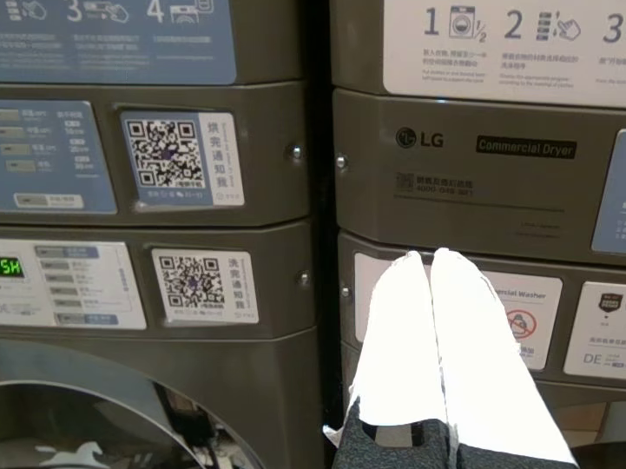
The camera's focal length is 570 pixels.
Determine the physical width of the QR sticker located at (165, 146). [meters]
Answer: Approximately 0.064 m
